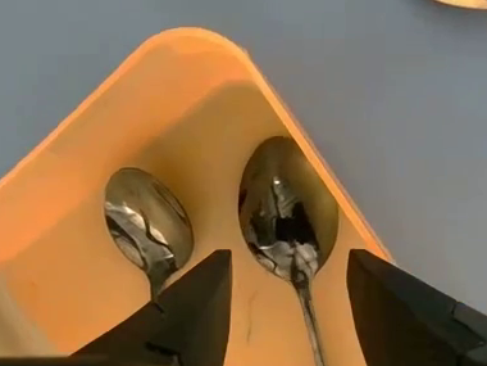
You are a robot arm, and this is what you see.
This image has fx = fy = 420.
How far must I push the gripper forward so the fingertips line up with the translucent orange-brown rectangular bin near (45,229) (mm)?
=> Around 84 millimetres.
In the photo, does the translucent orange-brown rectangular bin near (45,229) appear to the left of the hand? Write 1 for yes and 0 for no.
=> 1
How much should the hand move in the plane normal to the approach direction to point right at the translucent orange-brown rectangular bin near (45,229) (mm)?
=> 112 millimetres to the left, 25 millimetres down.
